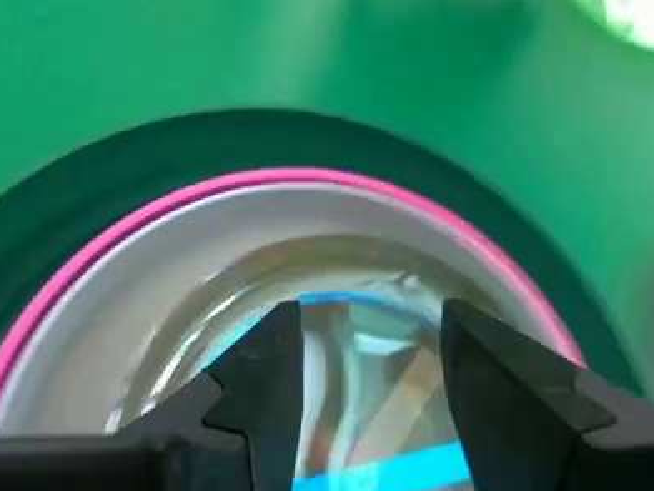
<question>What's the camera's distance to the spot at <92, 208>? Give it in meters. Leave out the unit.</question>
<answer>0.159</answer>
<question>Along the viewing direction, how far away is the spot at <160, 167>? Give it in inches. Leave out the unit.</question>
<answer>6.7</answer>
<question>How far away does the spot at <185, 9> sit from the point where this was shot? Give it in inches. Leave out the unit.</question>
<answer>10.3</answer>
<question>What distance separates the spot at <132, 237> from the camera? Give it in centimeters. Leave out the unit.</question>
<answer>16.0</answer>
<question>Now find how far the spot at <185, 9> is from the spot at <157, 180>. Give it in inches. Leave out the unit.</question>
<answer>5.3</answer>
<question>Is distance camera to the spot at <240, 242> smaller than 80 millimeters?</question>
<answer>nope</answer>
